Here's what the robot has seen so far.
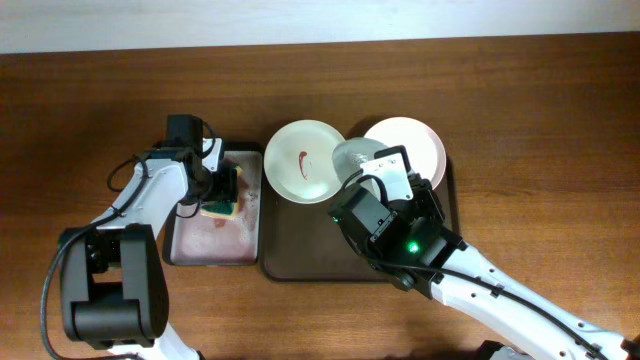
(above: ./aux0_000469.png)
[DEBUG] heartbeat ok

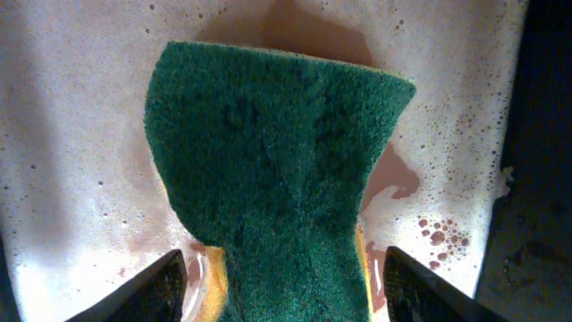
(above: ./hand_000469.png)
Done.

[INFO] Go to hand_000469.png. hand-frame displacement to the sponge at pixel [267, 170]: 0 cm to the left, 3 cm up, 1 cm forward.
